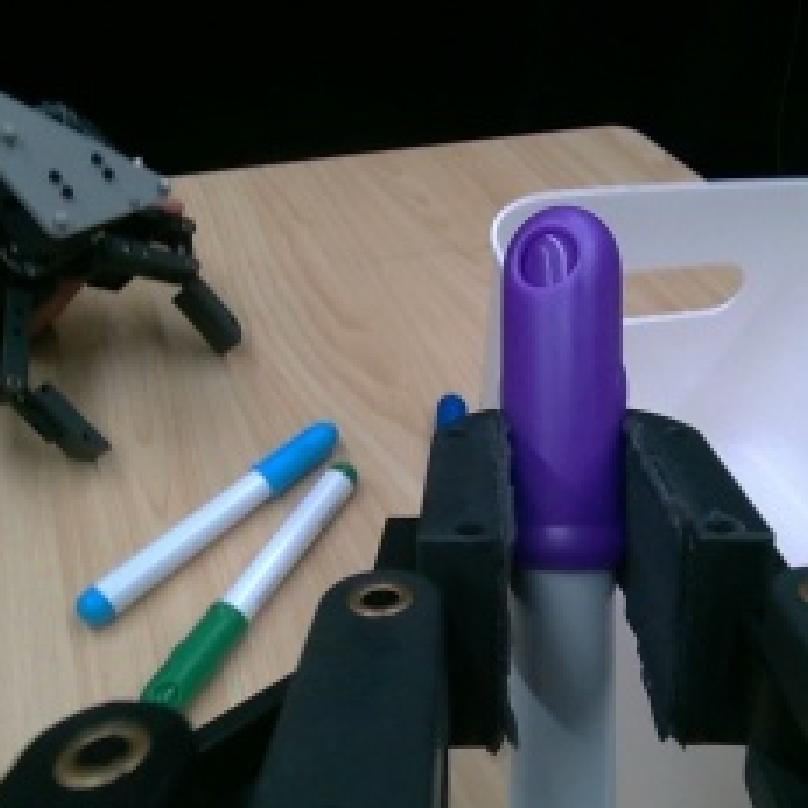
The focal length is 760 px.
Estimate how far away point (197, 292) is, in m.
0.398
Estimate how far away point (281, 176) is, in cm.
57.0
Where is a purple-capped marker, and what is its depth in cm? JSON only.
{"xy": [564, 390], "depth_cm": 9.8}
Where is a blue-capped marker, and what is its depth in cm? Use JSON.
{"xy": [110, 596], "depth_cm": 29.0}
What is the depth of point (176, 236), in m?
0.400
